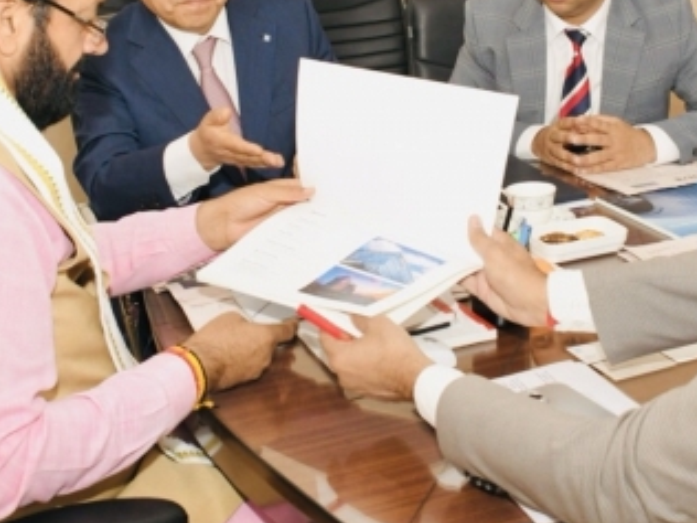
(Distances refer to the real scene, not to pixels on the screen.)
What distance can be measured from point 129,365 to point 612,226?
801 millimetres

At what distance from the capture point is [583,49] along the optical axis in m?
3.02

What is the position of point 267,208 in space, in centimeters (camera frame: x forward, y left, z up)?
(210, 12, 8)

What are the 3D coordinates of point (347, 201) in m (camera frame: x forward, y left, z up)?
(2.03, 0.00, 0.09)

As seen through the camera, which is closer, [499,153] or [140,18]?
[499,153]

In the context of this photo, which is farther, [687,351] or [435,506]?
[687,351]

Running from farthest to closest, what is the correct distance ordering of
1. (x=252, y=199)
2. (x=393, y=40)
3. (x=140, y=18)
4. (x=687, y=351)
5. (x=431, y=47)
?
(x=393, y=40) > (x=431, y=47) > (x=140, y=18) > (x=252, y=199) > (x=687, y=351)

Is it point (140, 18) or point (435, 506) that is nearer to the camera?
point (435, 506)

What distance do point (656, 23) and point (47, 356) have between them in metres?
1.86

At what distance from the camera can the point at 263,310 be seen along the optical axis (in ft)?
6.26

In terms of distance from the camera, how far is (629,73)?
2.94 m

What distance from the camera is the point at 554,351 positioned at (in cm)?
178

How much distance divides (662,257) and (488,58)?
1223mm

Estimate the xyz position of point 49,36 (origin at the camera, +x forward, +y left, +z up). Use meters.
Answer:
(1.72, 0.37, 0.28)

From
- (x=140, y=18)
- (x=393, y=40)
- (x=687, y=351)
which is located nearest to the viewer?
(x=687, y=351)

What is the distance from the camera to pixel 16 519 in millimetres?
1559

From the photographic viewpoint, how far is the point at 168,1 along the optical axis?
271 cm

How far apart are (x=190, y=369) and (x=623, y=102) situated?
62.2 inches

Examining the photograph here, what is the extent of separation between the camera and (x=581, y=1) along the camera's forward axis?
295 centimetres

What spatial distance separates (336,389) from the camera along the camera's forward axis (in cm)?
171

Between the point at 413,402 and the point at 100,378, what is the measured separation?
419 millimetres

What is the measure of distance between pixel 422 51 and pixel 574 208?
105 cm

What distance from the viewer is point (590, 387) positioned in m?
1.65
